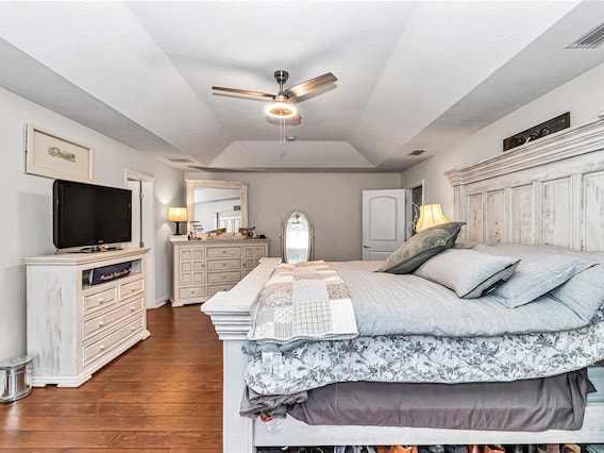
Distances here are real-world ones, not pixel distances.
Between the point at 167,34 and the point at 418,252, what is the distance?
2.18m

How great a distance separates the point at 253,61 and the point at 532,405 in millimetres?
2659

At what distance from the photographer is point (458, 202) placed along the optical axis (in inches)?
126

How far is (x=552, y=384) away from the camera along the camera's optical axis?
1.40 metres

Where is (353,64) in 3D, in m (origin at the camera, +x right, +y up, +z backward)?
(0.41, 1.27, -2.49)

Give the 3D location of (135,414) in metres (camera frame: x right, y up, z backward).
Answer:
(-1.04, -1.18, -2.03)

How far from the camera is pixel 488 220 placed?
107 inches

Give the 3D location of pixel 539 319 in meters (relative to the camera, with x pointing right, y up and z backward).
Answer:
(1.03, -0.40, -1.36)

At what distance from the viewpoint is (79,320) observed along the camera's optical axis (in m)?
2.50

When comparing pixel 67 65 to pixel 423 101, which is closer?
pixel 67 65

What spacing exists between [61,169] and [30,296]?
111 cm

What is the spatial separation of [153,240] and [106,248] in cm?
135

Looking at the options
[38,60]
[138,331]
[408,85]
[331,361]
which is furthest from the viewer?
[138,331]

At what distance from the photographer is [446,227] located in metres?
2.20

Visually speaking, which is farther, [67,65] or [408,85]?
[408,85]

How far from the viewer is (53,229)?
8.53ft

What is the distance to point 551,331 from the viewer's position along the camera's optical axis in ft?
4.43

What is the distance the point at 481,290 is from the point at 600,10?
135 cm

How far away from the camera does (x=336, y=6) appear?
182cm

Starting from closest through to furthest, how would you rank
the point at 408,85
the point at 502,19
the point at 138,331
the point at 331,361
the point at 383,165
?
1. the point at 331,361
2. the point at 502,19
3. the point at 408,85
4. the point at 138,331
5. the point at 383,165

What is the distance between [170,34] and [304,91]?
95 centimetres

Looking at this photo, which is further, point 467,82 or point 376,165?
point 376,165

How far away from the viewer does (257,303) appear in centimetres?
150
